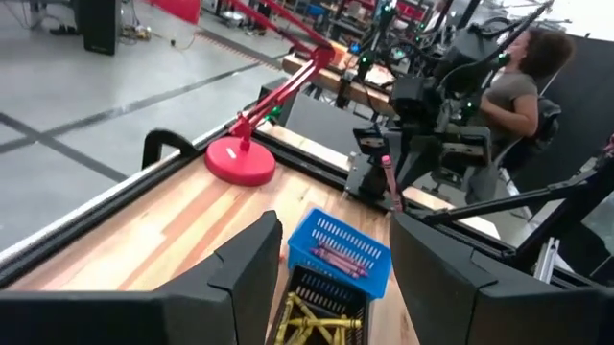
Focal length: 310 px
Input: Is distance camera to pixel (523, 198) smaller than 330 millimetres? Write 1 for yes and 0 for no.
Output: 0
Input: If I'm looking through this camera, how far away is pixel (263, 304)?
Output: 80 millimetres
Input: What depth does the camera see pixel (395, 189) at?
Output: 400 millimetres
